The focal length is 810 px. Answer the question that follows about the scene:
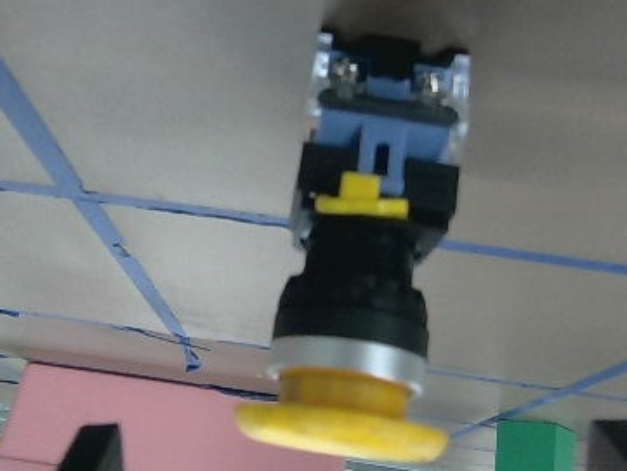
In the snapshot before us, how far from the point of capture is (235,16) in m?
0.155

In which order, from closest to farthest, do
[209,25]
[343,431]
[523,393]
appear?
[343,431] < [209,25] < [523,393]

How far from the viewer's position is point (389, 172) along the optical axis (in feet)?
0.479

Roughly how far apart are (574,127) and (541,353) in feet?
0.795

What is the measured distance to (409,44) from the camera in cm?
15.7

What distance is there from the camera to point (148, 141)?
21.8 centimetres

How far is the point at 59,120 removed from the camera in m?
0.213

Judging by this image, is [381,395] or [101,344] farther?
[101,344]

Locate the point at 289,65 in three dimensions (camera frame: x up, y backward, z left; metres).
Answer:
(0.036, -0.170, 0.005)

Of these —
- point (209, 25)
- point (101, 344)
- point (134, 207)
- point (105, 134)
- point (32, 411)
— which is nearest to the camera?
point (209, 25)

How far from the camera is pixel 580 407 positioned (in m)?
0.546

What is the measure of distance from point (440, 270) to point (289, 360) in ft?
0.521

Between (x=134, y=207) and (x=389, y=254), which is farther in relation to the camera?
(x=134, y=207)

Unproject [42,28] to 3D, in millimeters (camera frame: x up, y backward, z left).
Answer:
(43, -169, 57)

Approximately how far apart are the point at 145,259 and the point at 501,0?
8.86 inches

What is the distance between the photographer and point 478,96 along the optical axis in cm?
17.2

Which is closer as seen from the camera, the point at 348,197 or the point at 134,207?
the point at 348,197

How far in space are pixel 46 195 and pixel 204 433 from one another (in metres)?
0.474

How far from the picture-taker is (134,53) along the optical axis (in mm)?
174

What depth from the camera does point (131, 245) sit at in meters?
0.317

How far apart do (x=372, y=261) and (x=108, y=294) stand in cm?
29.1

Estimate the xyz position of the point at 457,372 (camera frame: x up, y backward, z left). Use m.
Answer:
(-0.081, -0.480, -0.084)
